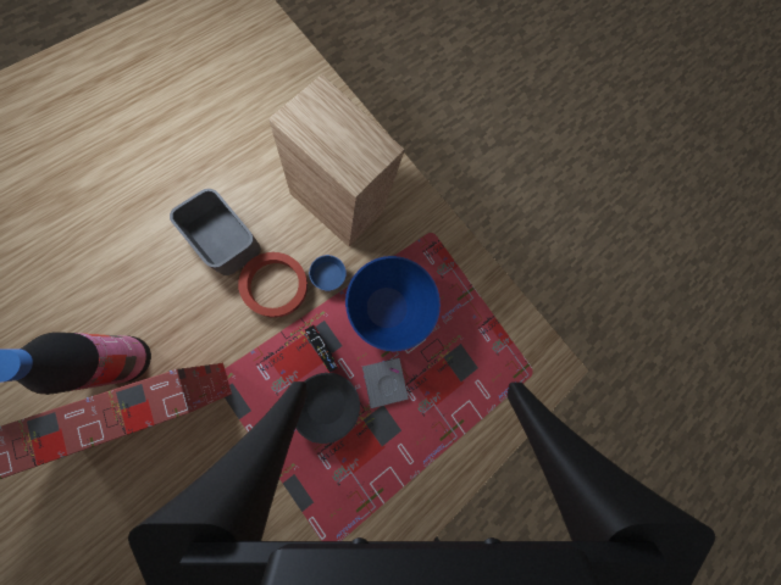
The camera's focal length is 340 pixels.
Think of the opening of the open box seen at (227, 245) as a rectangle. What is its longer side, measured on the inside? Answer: Approx. 100 mm
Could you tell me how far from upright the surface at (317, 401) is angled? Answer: Approx. 90°
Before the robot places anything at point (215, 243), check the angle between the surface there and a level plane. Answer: Approx. 0°
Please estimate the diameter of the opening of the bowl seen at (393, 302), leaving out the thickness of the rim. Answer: Approx. 135 mm
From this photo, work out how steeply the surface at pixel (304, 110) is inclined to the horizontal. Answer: Approx. 0°
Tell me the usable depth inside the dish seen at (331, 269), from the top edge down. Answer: Approx. 22 mm
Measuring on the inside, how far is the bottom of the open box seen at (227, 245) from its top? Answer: Approx. 53 mm
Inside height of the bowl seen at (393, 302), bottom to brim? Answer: Approx. 65 mm
